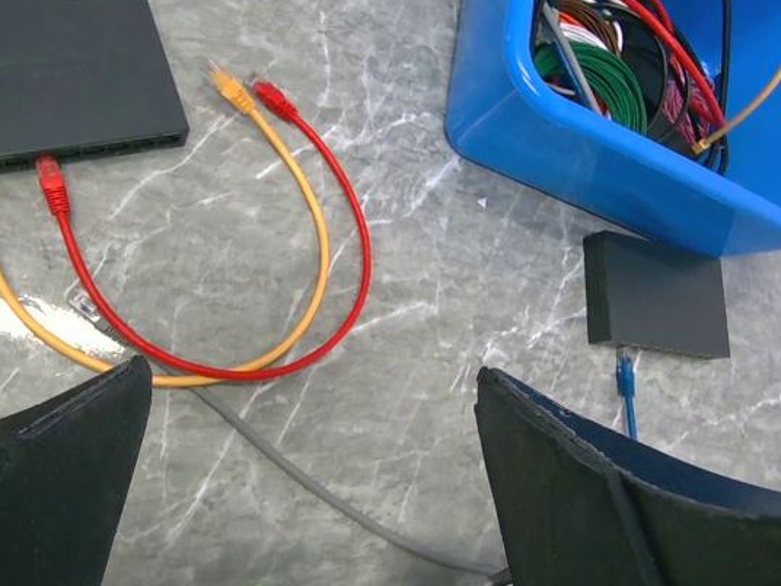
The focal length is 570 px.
Sideways direction for the red plug seen at <273, 98> to reach alignment with the gripper, in image terms: right.
The move from the yellow plug seen at <230, 88> to the red plug seen at <273, 98> in camera left/right, up/down and forward/back is 2.8 cm right, 0.3 cm down and 1.1 cm forward.
